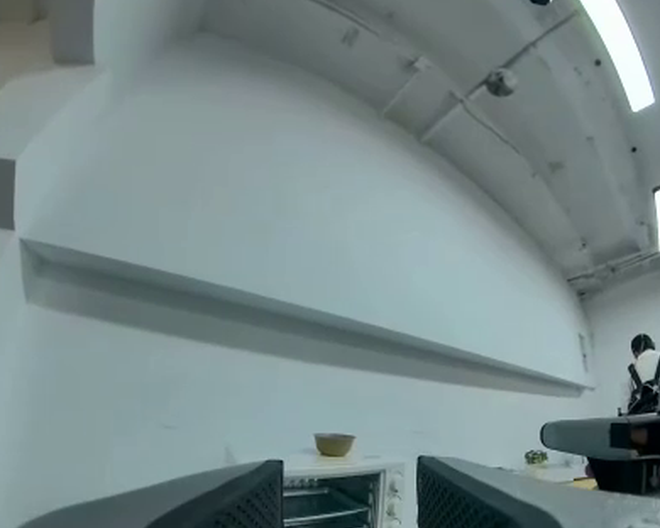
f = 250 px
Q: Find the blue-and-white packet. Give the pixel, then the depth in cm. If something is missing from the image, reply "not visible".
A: not visible
